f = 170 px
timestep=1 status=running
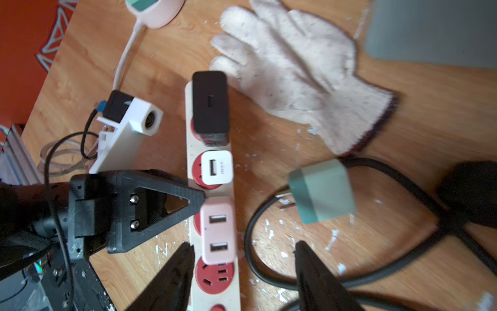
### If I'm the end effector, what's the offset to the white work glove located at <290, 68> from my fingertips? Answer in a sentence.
My fingers reach the white work glove located at <290, 68> once I move 4.5 centimetres right, 8.0 centimetres up and 12.8 centimetres forward.

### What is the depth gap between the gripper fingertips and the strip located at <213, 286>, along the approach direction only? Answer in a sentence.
Along the gripper's pointing direction, the strip located at <213, 286> lies ahead of the fingertips by 2.4 centimetres.

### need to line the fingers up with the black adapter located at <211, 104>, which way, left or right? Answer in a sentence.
To bring the tool in line with the black adapter located at <211, 104>, nudge it left.

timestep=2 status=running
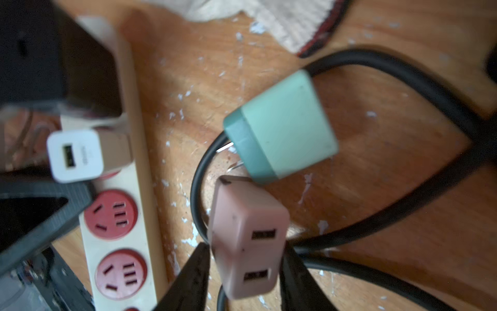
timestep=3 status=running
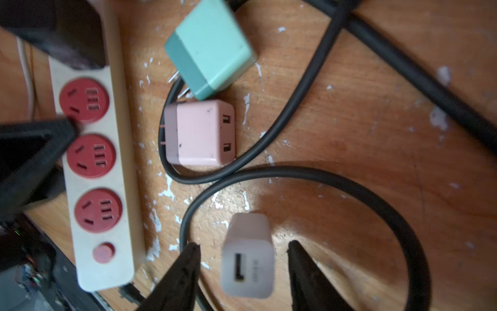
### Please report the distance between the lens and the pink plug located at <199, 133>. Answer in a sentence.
Seen from the camera, the pink plug located at <199, 133> lies at a depth of 11.3 centimetres.

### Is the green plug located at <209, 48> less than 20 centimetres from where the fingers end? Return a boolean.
True

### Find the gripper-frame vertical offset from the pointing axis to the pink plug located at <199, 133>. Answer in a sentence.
The up/down offset of the pink plug located at <199, 133> from the tool axis, in the end effector's frame, is 4.7 centimetres up.

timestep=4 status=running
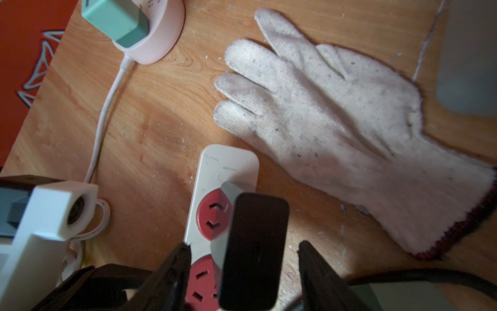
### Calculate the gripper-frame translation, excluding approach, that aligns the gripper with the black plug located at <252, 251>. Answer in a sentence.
The horizontal and vertical correction to target the black plug located at <252, 251> is 0.4 centimetres right and 2.0 centimetres up.

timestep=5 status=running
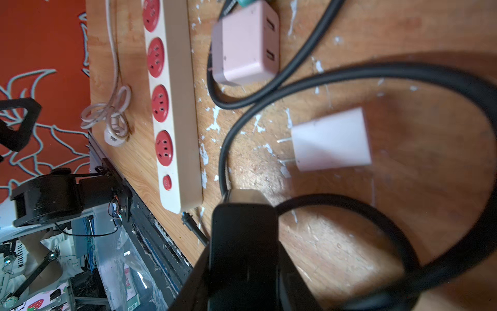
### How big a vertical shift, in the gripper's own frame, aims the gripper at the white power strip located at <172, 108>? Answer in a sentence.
In the tool frame, the up-or-down offset from the tool line to the white power strip located at <172, 108> is 4.7 centimetres up.

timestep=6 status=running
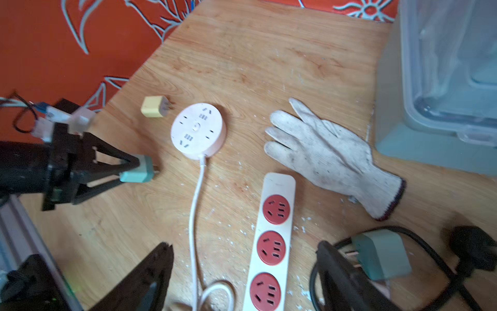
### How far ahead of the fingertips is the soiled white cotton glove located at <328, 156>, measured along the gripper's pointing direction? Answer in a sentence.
The fingertips would draw even with the soiled white cotton glove located at <328, 156> after a forward move of 17.1 centimetres.

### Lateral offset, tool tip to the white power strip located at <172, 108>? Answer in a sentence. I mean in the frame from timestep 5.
The horizontal offset in the image from the tool tip to the white power strip located at <172, 108> is 7.3 centimetres left.

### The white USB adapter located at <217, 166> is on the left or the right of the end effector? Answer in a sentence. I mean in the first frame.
Horizontally, the white USB adapter located at <217, 166> is offset from the gripper to the left.

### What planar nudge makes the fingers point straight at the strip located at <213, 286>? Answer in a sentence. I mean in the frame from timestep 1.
Before approaching the strip located at <213, 286>, the arm must first move 2.7 centimetres left and 7.6 centimetres down.

